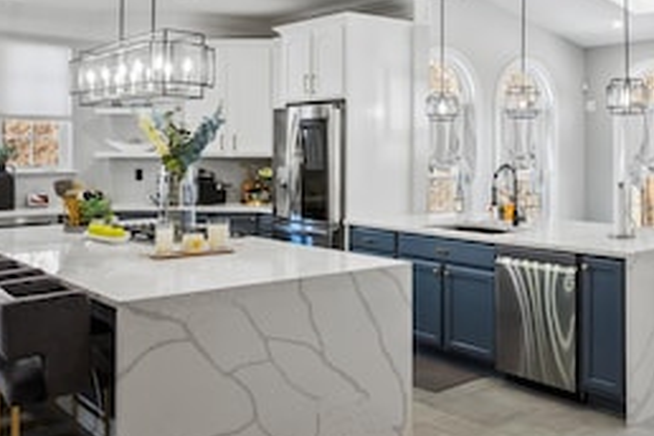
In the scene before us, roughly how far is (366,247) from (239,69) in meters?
2.43

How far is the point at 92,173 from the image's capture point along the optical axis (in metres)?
7.73

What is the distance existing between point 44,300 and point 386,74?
12.7ft

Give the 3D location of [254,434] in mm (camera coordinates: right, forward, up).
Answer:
(-249, 3216, -822)

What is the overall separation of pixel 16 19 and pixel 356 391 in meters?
5.32

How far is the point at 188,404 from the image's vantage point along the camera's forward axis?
3068mm

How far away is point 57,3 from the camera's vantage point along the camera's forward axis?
7.12 m

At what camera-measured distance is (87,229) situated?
5216mm

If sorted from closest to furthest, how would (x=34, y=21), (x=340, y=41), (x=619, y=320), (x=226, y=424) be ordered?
(x=226, y=424), (x=619, y=320), (x=340, y=41), (x=34, y=21)

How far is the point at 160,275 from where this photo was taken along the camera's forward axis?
350cm

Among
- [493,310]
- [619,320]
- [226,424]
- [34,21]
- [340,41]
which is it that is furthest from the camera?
[34,21]

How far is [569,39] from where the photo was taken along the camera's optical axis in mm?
8732

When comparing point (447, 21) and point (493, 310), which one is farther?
point (447, 21)

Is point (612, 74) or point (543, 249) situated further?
point (612, 74)

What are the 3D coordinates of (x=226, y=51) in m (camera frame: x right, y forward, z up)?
(-0.88, 7.43, 1.55)

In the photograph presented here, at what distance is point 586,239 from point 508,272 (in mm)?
503

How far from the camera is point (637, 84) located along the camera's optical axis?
463cm

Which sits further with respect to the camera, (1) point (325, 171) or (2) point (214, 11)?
(2) point (214, 11)

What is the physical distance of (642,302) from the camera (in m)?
3.94

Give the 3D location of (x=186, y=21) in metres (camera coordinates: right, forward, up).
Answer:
(-1.29, 7.70, 1.89)

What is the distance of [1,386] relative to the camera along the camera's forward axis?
3103 millimetres

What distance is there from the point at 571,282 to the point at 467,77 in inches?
165

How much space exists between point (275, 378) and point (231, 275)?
0.47m
